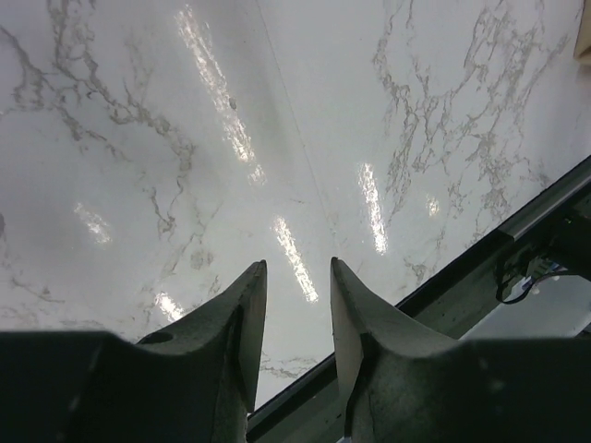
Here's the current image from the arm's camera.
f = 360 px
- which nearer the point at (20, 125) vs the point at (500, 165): point at (20, 125)
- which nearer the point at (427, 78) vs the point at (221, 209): point at (221, 209)
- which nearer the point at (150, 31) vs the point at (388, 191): point at (150, 31)
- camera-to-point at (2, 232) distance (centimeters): 14
